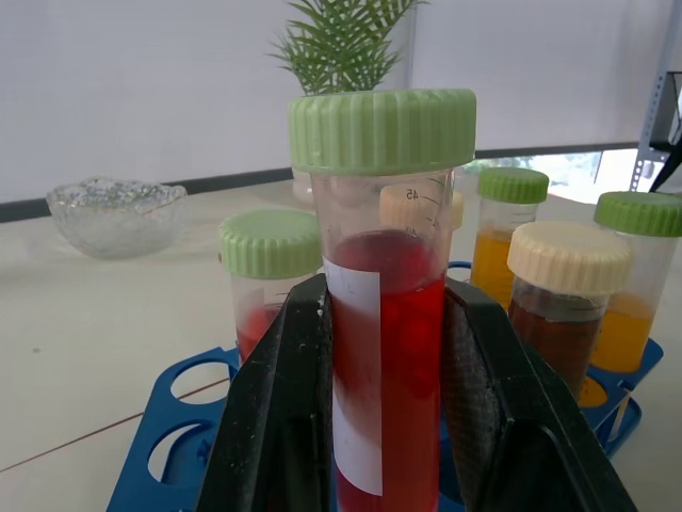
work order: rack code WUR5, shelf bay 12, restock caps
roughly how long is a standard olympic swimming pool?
an olympic swimming pool is 50 meters long.

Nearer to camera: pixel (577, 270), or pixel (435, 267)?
Pixel (435, 267), by the look of it.

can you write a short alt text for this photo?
a black gripper holds a green-capped tube of red liquid over a blue rack with other capped tubes.

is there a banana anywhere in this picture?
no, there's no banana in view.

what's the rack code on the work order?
the rack code is WUR5.

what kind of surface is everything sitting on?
it's all on a pale, cream-colored tabletop.

